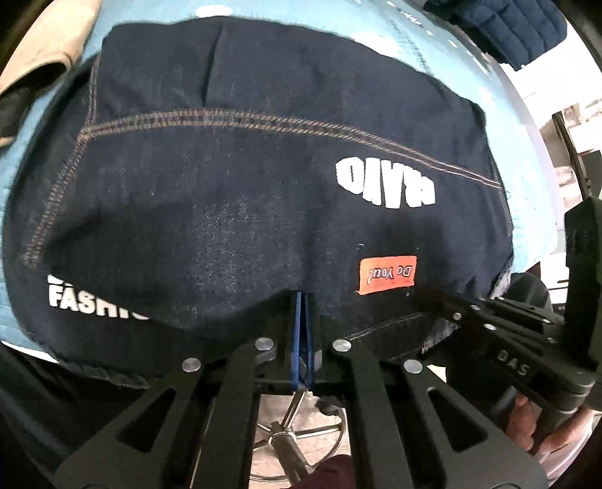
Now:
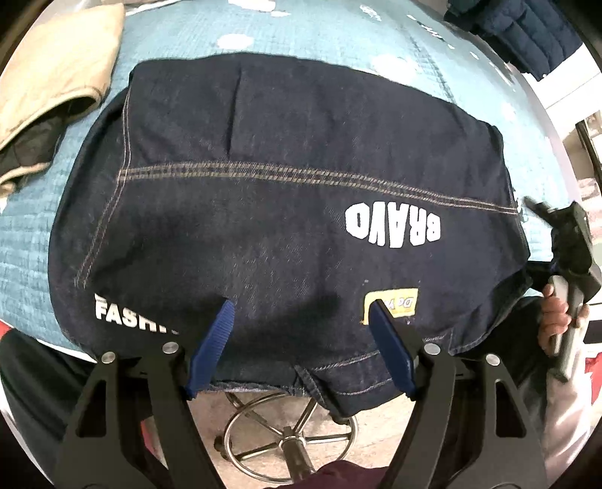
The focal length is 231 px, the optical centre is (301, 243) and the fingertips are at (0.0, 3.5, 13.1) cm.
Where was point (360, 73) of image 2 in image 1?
[343, 40]
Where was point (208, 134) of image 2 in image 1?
[182, 84]
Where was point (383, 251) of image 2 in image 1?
[379, 211]
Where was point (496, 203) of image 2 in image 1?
[482, 175]
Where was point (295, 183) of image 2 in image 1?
[279, 133]
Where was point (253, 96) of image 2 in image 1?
[233, 50]
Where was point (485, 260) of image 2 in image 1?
[476, 230]
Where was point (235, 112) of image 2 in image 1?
[213, 63]
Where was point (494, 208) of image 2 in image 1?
[481, 179]
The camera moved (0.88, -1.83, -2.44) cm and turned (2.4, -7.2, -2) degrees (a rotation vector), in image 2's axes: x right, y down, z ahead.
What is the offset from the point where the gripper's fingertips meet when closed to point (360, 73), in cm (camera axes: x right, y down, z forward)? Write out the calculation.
Match in image 1: (343, 40)
Lens distortion: too large to triangulate
Depth by eye ≈ 17.9 cm
Right of the camera ≈ 5.9 cm
Down from the camera ≈ -16.9 cm
From the fingertips = (right, down, depth) - fingertips = (5.9, -16.9, 17.9) - (0.0, 3.5, 13.1) = (5.9, -20.4, 4.8) cm
Is that point where the fingertips would close? no
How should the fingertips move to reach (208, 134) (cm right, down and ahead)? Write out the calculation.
Match in image 1: (182, 84)
Lens distortion: too large to triangulate
Depth by eye ≈ 13.7 cm
Right of the camera ≈ -6.4 cm
Down from the camera ≈ -7.5 cm
From the fingertips = (right, down, depth) - fingertips = (-6.4, -7.5, 13.7) - (0.0, 3.5, 13.1) = (-6.4, -11.0, 0.6) cm
Is that point where the fingertips would close? no
